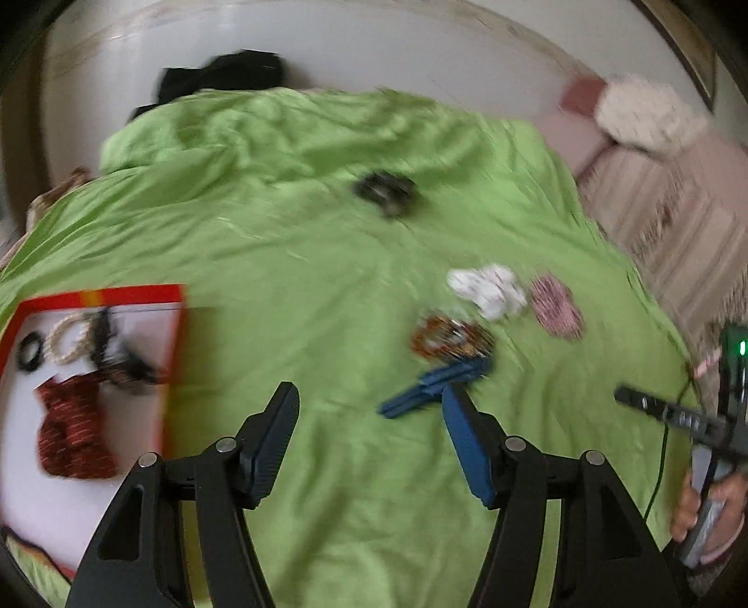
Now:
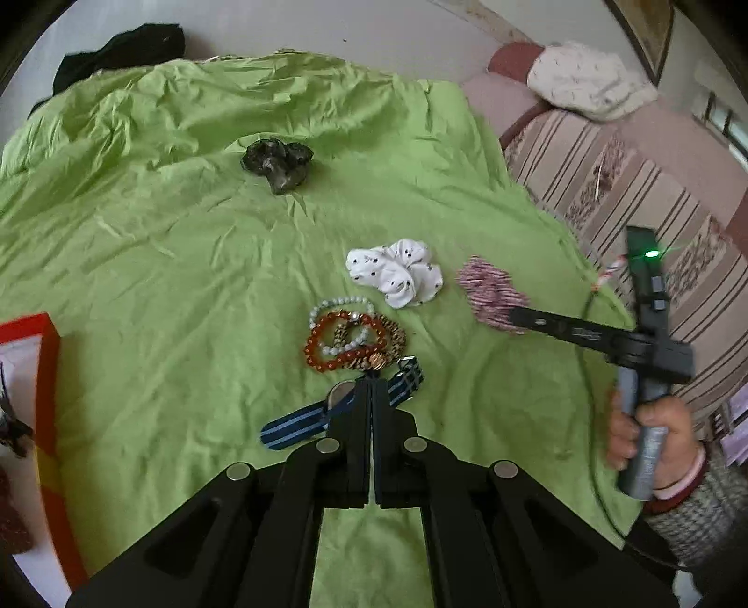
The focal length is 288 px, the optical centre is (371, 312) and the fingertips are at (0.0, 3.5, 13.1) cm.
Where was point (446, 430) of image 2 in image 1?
[522, 418]
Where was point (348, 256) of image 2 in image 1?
[449, 274]
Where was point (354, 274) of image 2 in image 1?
[454, 289]
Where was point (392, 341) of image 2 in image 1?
[484, 344]
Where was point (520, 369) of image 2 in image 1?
[582, 377]
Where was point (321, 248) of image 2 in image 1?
[428, 266]
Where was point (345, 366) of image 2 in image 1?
[447, 358]
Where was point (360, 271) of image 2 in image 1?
[460, 287]
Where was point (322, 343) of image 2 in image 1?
[431, 339]
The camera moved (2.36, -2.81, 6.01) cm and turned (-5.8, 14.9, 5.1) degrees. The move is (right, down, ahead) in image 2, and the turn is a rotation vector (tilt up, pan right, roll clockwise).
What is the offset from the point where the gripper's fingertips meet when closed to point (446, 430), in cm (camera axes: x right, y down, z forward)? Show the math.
In image 1: (522, 418)
Lens distortion: large, but it mostly cancels out here
Corrected for the turn = (522, 418) rotated by (5.8, -14.9, -5.1) degrees = (440, 369)
Shift in y = 369 - 430 = -61 px
Pixels from centre = 369 - 312 = 57 px
Depth = (focal length * move down - pixels from centre * move ahead) / shift = (288 * (-2.81) - 57 * 6.01) / (-61) = (-809.28 - 342.57) / (-61) = -1151.85 / (-61) = 18.9 cm
Right of the camera ≈ 5.4 cm
Down from the camera ≈ 8.4 cm
Offset = (right, down, depth) - fingertips = (5.4, 8.4, 18.9) - (0.0, 3.5, 13.1) = (5.4, 4.9, 5.8) cm
If I closed now, would that point be between the fingertips? no
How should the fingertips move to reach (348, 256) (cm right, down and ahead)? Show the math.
In image 1: (449, 274)
Lens distortion: too large to triangulate
Depth ≈ 26.5 cm
Right of the camera = (x - centre x) * depth / focal length = (348 - 371) * 26.5 / 288 = -2.1 cm
Down from the camera = (y - centre y) * depth / focal length = (256 - 312) * 26.5 / 288 = -5.2 cm
Offset = (right, down, depth) - fingertips = (-2.1, -5.2, 26.5) - (0.0, 3.5, 13.1) = (-2.1, -8.7, 13.4) cm
If I closed now, would that point be between the fingertips? no
